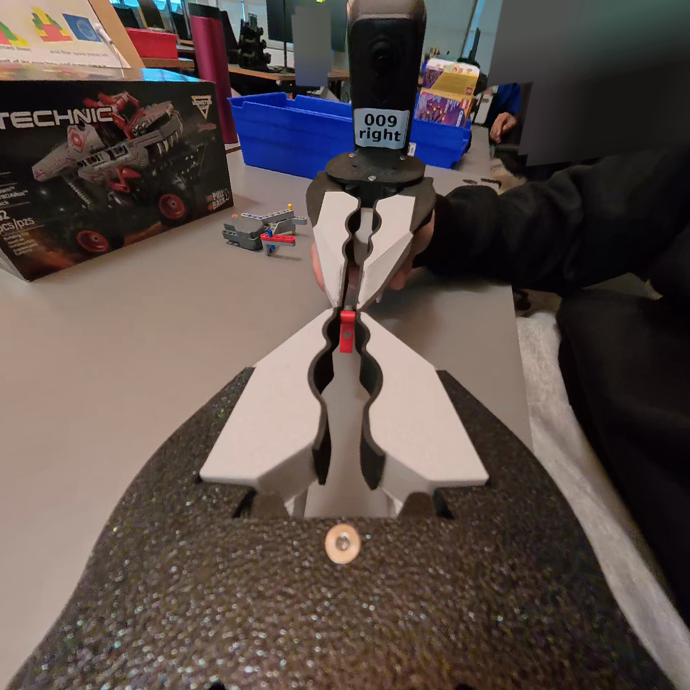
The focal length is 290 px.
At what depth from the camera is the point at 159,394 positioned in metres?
0.203

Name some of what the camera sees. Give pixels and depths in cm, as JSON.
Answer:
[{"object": "grey table", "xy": [130, 354], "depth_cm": 22.4}, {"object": "partly built grey assembly", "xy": [261, 231], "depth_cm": 34.7}]

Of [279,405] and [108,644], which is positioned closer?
[108,644]

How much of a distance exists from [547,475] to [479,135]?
1.754 m

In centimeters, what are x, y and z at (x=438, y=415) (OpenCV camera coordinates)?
(2.6, 1.9, 8.0)

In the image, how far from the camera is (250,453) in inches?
2.74

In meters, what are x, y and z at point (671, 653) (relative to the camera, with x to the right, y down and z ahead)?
(0.206, 0.195, 0.183)

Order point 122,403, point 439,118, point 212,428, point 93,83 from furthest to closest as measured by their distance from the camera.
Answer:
point 439,118, point 93,83, point 122,403, point 212,428

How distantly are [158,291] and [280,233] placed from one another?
0.166m

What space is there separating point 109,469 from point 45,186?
26.0cm

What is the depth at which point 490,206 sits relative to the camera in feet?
1.022

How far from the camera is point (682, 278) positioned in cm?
24.3

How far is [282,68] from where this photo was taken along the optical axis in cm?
304.9

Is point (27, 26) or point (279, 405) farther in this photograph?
point (27, 26)

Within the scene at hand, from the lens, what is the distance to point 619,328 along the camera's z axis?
0.906 feet

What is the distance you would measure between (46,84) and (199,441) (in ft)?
1.137

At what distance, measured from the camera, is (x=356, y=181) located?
20.8cm

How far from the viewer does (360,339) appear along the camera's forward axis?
121 millimetres
